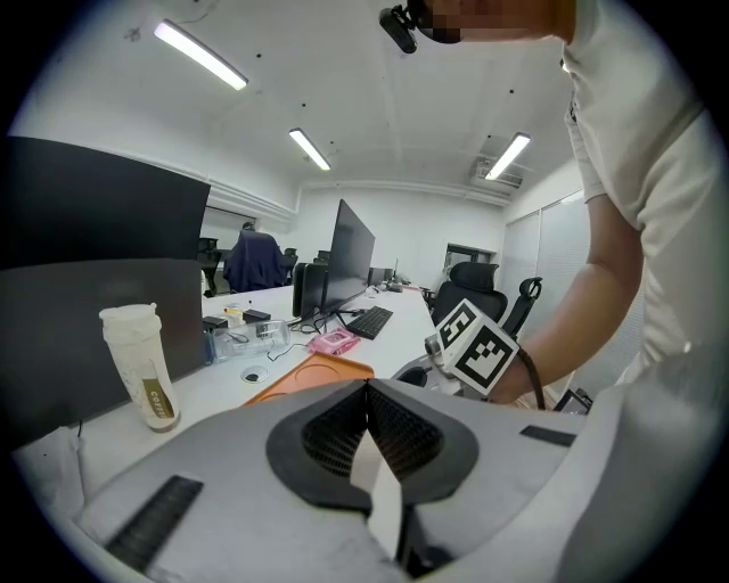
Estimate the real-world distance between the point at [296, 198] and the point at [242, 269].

about 3.80 meters

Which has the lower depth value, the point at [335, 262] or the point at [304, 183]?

the point at [335, 262]

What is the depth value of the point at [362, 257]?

about 0.93 meters

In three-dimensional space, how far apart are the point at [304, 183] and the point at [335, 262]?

about 4.47 meters

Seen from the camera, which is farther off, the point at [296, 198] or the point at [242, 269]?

the point at [296, 198]

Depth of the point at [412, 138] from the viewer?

about 2.58 meters

